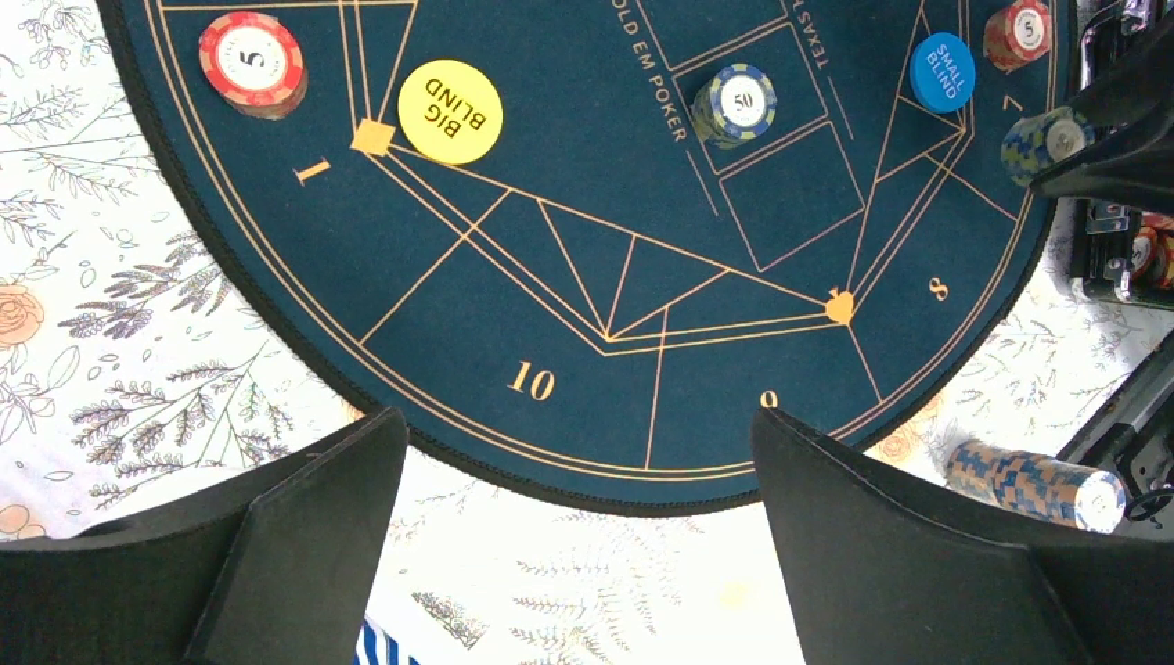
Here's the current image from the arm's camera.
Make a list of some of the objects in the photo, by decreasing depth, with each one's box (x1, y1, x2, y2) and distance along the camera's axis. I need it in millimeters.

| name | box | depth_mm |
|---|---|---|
| blue small blind button | [911, 32, 976, 114] | 384 |
| dark blue poker mat | [100, 0, 1074, 515] | 340 |
| yellow big blind button | [397, 60, 504, 165] | 293 |

